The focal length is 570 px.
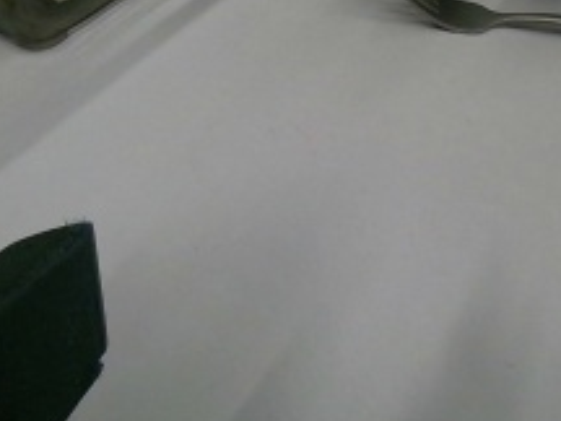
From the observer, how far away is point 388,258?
6.39 inches

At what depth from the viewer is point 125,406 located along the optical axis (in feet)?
0.447

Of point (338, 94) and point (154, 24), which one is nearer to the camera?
point (338, 94)

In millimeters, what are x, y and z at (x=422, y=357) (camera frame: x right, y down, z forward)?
(37, 38, 144)

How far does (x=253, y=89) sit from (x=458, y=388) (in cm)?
12.3

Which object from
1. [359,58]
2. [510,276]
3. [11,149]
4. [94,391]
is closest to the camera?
[94,391]

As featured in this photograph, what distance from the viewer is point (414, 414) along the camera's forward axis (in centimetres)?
13.6

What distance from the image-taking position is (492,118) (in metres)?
0.199

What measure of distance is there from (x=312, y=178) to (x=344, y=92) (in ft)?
0.143

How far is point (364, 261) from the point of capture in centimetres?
16.2

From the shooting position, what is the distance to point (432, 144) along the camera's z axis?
0.190m

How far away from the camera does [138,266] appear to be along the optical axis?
160 millimetres

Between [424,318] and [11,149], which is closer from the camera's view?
[424,318]

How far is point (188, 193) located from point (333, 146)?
50 millimetres

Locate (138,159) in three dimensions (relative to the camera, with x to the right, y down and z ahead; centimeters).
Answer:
(-4.4, -1.6, 18.3)

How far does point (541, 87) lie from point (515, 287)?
9.4cm

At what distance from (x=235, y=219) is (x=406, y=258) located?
0.052 m

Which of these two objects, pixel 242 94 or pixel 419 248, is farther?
pixel 242 94

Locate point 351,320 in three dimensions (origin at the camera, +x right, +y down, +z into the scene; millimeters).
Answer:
(19, 30, 150)

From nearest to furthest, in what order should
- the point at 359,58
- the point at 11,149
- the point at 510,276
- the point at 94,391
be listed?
the point at 94,391 < the point at 510,276 < the point at 11,149 < the point at 359,58

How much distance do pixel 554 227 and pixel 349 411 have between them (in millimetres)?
89

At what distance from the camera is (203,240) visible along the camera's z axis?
0.542 ft

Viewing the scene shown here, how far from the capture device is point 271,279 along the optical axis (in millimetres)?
158
